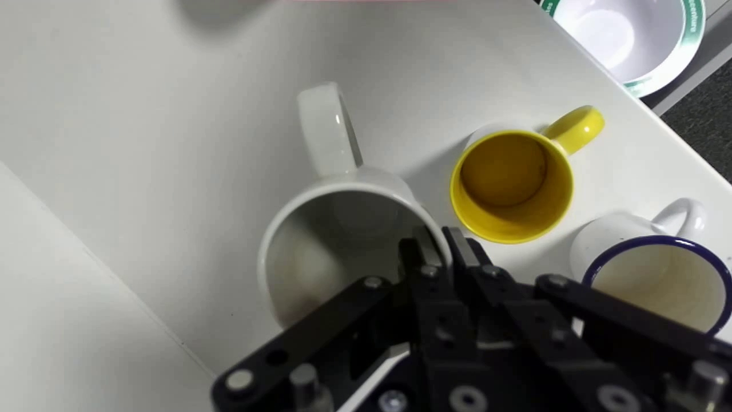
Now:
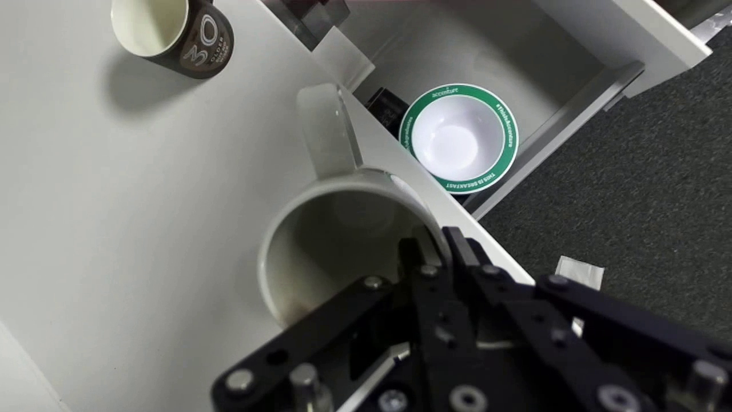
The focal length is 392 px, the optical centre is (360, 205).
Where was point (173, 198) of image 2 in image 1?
[274, 132]
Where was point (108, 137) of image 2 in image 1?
[189, 63]
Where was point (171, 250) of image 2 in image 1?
[278, 193]
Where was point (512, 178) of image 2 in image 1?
[697, 74]
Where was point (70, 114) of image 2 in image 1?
[140, 39]
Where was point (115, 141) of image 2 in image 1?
[198, 68]
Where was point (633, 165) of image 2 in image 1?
out of view
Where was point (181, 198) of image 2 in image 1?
[284, 131]
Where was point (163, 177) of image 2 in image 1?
[259, 107]
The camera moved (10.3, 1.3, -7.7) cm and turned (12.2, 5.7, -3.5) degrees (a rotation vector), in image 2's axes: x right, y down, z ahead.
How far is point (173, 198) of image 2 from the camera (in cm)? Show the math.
In image 1: (274, 132)
Lens distortion: small
Corrected for the turn = (274, 132) rotated by (-12.2, -5.7, 3.5) degrees = (236, 209)
Parallax in x = 236 - 173 = 63 px
Pixels from centre = 236 - 360 = -124 px
Depth = (focal length * move right - pixels from centre * move ahead) / parallax = (392 * 10.3 - (-124) * (-7.7)) / 63 = (4037.6 - 954.8) / 63 = 3082.8 / 63 = 48.9 cm
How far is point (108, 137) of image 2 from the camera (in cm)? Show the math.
In image 1: (189, 63)
Lens distortion: small
Corrected for the turn = (189, 63) rotated by (-12.2, -5.7, 3.5) degrees = (158, 136)
Parallax in x = 158 - 108 = 50 px
Pixels from centre = 158 - 360 = -202 px
Depth = (focal length * move right - pixels from centre * move ahead) / parallax = (392 * 10.3 - (-202) * (-7.7)) / 50 = (4037.6 - 1555.4) / 50 = 2482.2 / 50 = 49.6 cm
